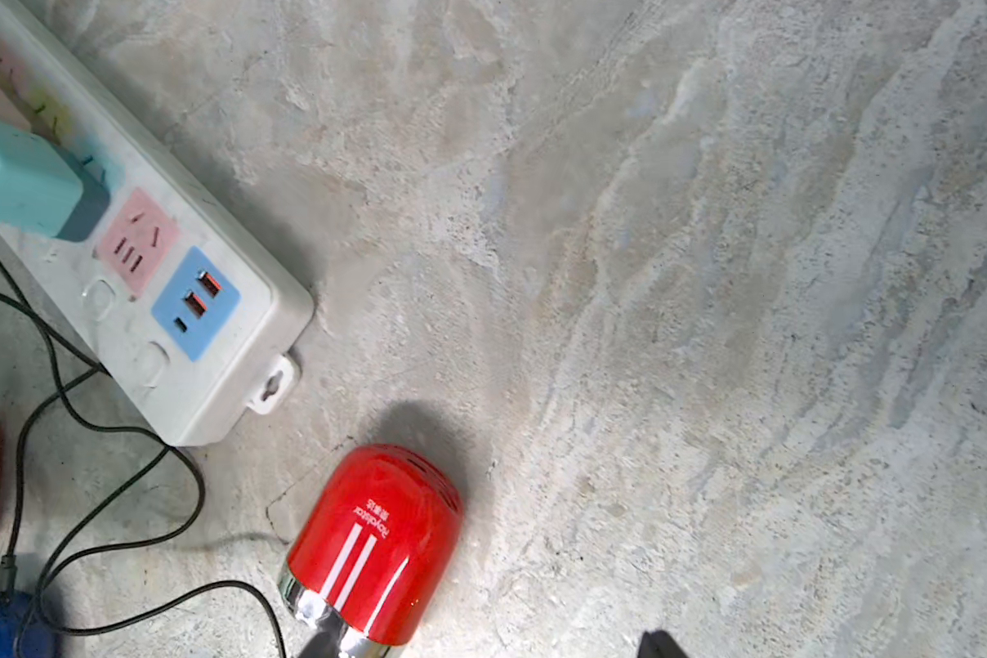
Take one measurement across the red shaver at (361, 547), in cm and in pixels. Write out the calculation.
Real span ≈ 5.2 cm
Endpoints: (309, 518), (435, 588)
Span in the image = √((435 − 309)² + (588 − 518)²) = 144 px
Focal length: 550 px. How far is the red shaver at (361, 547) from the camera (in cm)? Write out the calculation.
Distance from the camera = focal length × real span ÷ span in the image = 550 × 5.2 ÷ 144 = 19.9 cm
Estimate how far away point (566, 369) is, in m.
0.215
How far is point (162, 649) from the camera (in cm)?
24.9
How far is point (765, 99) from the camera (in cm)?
20.4
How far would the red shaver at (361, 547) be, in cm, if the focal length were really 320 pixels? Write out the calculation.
Distance from the camera = focal length × real span ÷ span in the image = 320 × 5.2 ÷ 144 = 11.6 cm
